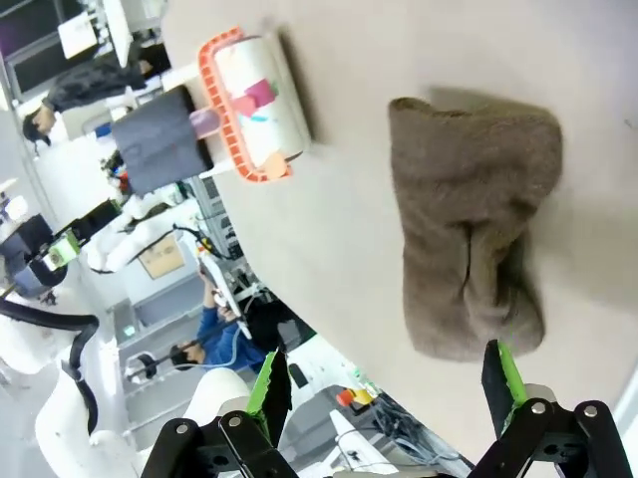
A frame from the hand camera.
Q1. What's the distance from my viewpoint to the cloth at (474, 250)?
Options: 0.041 metres | 0.163 metres | 0.324 metres | 0.082 metres
A1. 0.163 metres

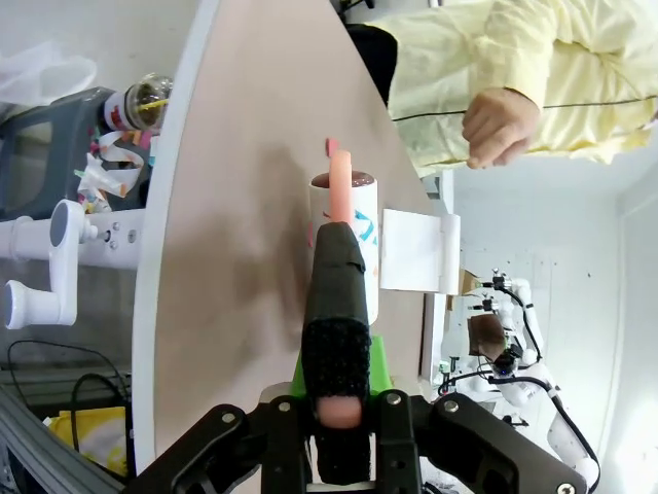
Q2. What's the distance from my viewpoint to the table at (238, 206)?
Options: 0.040 metres | 0.087 metres | 0.414 metres | 0.189 metres
A2. 0.189 metres

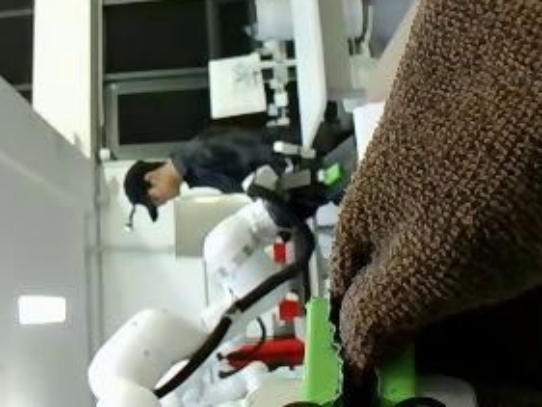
Q3. What's the distance from my viewpoint to the brown cloth at (539, 193)?
Options: 0.156 metres | 0.102 metres
A3. 0.102 metres

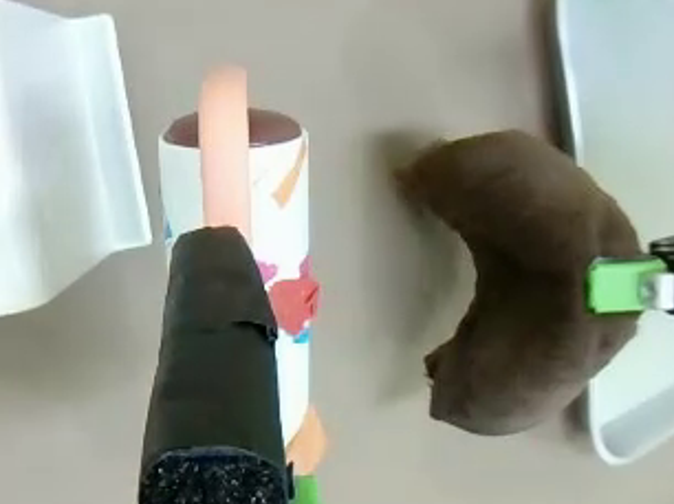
Q4. What's the distance from my viewpoint to the point at (58, 168)?
Options: 0.208 metres | 0.410 metres | 0.577 metres | 0.292 metres
A4. 0.292 metres

